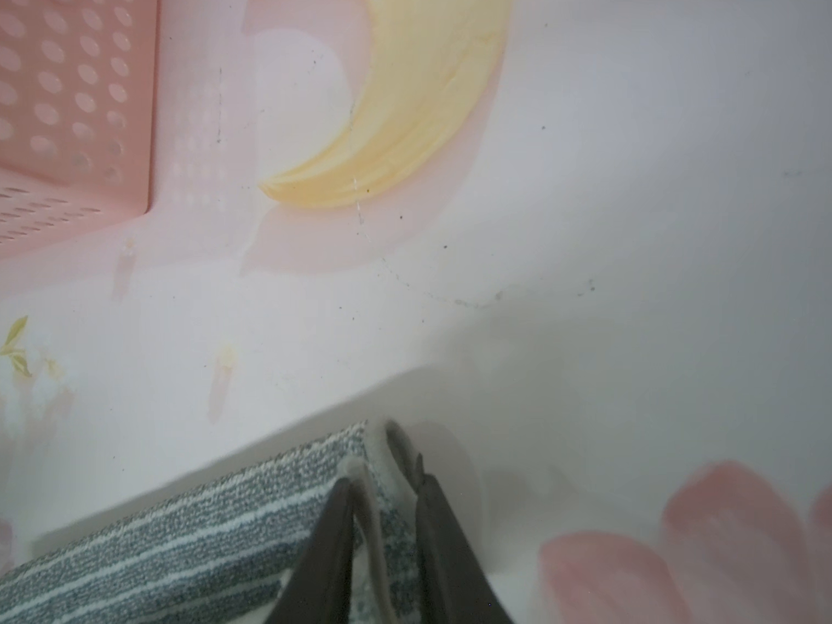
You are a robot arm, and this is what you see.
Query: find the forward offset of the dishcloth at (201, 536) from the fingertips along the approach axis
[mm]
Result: Looks like 29 millimeters.
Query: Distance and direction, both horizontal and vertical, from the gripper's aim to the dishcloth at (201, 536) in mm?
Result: Just 74 millimeters to the left and 63 millimeters down.
